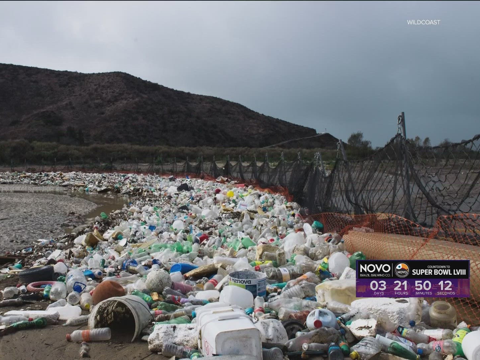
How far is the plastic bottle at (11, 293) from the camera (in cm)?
372.1
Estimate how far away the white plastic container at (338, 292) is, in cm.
291.2
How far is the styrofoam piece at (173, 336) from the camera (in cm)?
246.7
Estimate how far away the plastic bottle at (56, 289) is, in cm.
357.0
